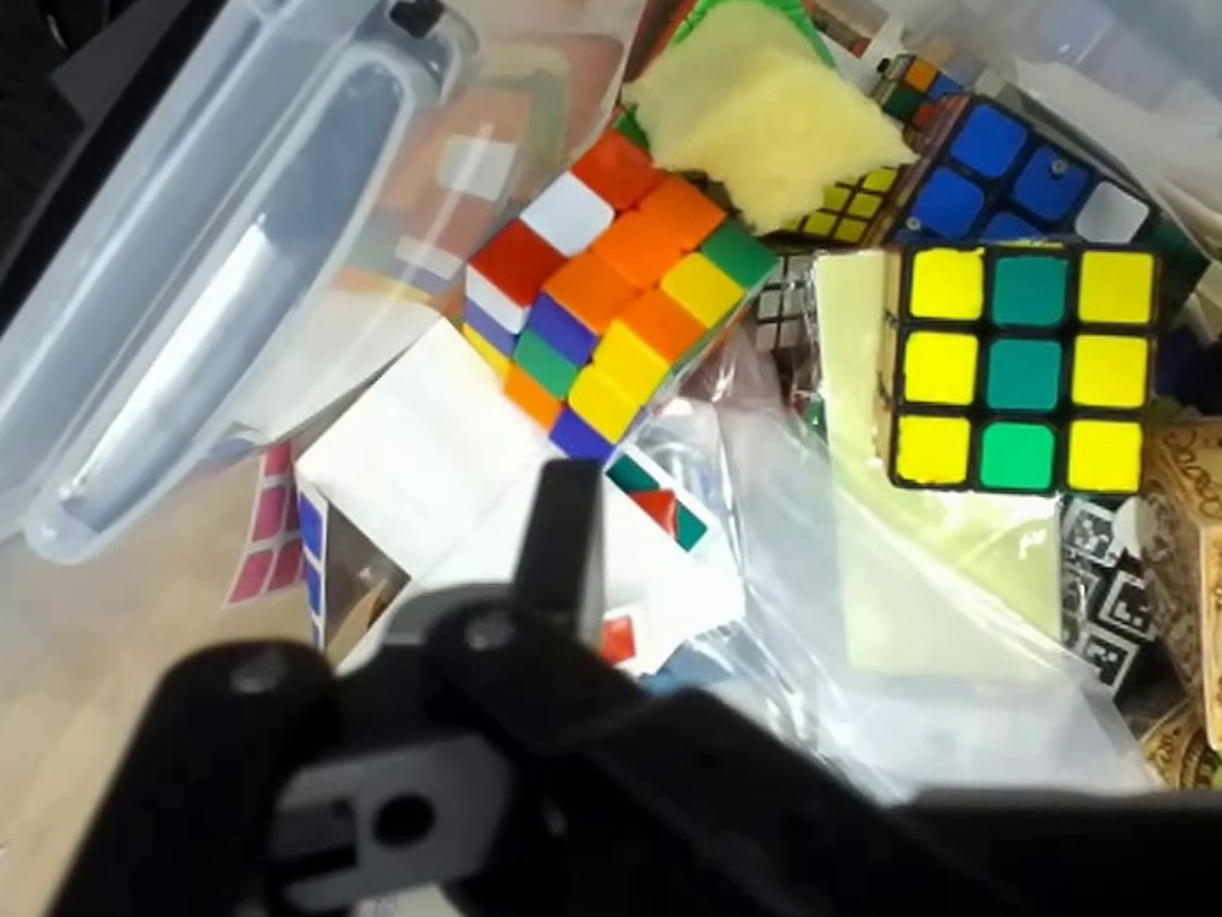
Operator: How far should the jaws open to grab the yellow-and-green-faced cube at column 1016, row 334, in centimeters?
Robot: roughly 5.9 centimeters
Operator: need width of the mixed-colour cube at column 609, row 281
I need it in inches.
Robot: About 3.0 inches, judging by the image.
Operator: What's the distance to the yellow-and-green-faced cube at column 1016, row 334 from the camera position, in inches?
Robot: Around 11.3 inches.
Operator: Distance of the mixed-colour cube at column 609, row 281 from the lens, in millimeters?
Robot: That's 322 millimeters.
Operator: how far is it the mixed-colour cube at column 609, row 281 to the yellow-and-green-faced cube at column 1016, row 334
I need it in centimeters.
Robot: They're about 10.1 centimeters apart.
